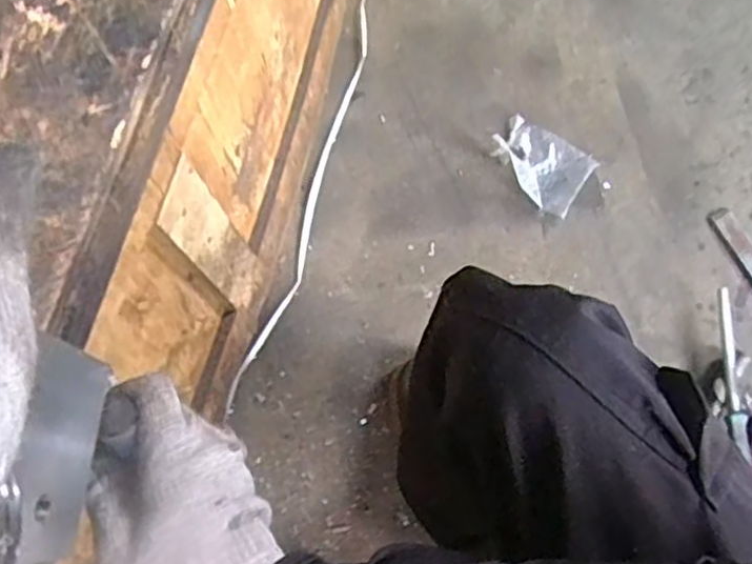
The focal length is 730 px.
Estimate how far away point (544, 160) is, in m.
0.878
